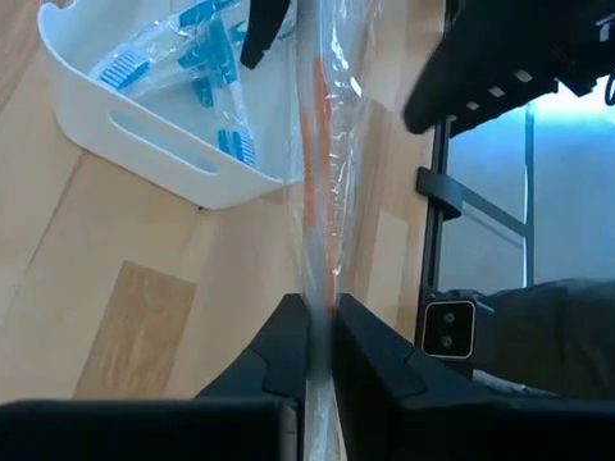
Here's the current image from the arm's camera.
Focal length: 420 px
**Work out how far pixel (473, 135) is from the camera's viewpoint. I need it in cm. Number only.**
199.1

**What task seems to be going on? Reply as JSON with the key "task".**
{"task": "handling plastic-wrapped toothbrushes beside a bin"}

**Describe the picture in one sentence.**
A black gripper holds a clear plastic-wrapped item with orange parts above a wooden surface, near a white bin of wrapped blue toothbrushes.

**Would you say the wrapped orange toothbrush @ (313, 167) lies more than 20 cm from where the camera is? Write 1 for yes and 0 for no.**
0

**Give me the direct distance from pixel (62, 168) to pixel (315, 356). I need it in cm. Number only.**
20.5

**Quick check: how far is the wrapped orange toothbrush @ (313, 167) from pixel (214, 268) in cm? Number only.**
17.4

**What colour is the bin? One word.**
White

